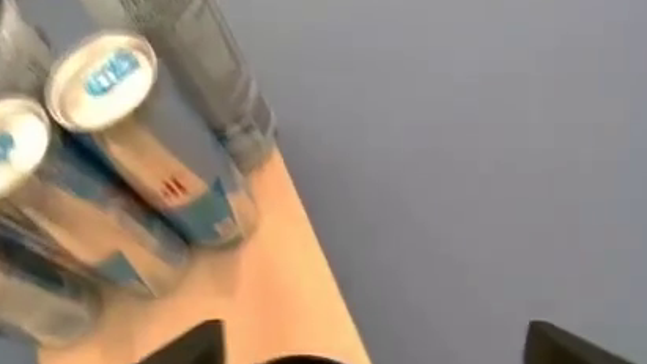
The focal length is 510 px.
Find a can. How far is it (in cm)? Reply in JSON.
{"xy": [109, 98], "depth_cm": 21.3}
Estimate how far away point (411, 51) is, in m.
0.413
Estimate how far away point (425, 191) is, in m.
0.362
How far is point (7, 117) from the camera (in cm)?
22.1
